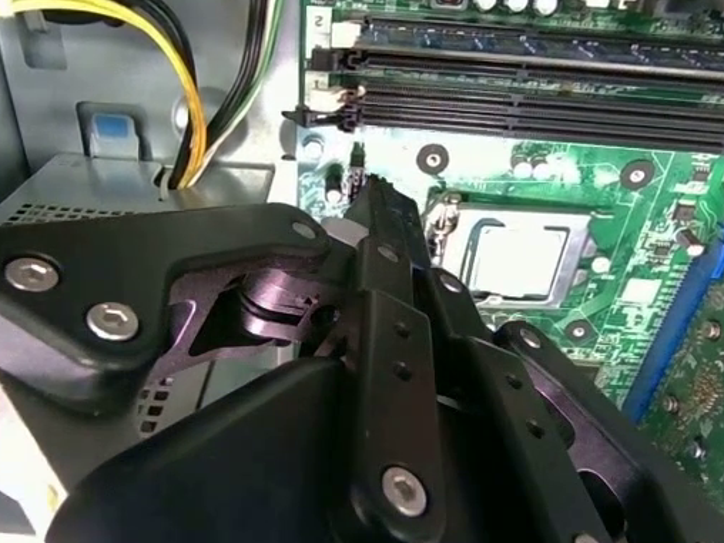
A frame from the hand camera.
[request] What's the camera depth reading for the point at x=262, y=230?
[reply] ~10.7 centimeters
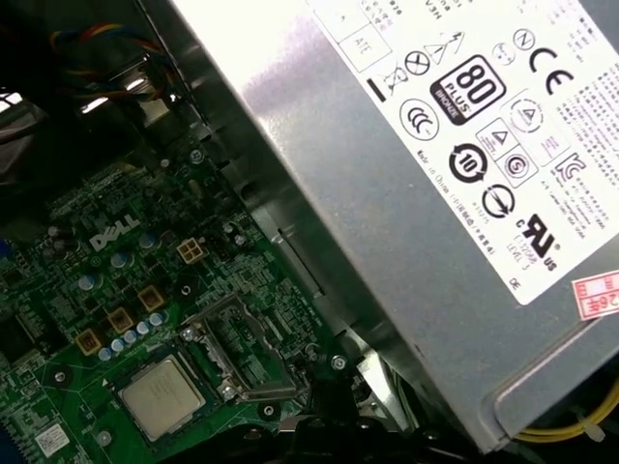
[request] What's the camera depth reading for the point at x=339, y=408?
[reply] ~12.2 centimeters
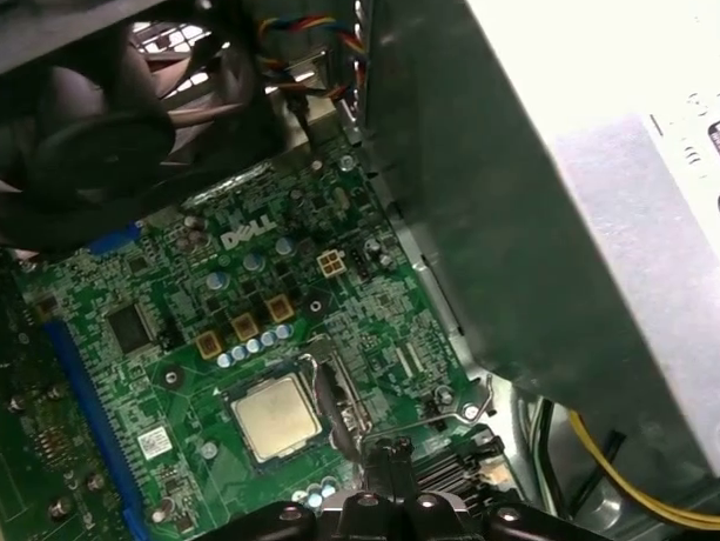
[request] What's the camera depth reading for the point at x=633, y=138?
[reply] ~8.4 centimeters
